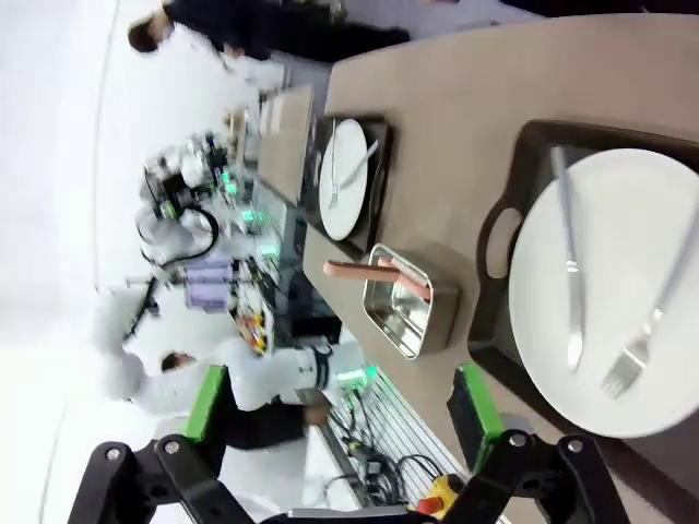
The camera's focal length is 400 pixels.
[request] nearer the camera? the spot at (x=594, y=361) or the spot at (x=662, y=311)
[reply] The spot at (x=662, y=311).
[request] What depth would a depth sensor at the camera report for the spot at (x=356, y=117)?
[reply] Roughly 82.7 centimetres.
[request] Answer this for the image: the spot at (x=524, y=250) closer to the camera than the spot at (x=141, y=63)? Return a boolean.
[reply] True
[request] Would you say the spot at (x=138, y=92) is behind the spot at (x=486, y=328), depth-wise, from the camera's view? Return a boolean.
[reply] True
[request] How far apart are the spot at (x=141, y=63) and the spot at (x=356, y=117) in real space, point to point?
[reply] Roughly 322.2 centimetres.
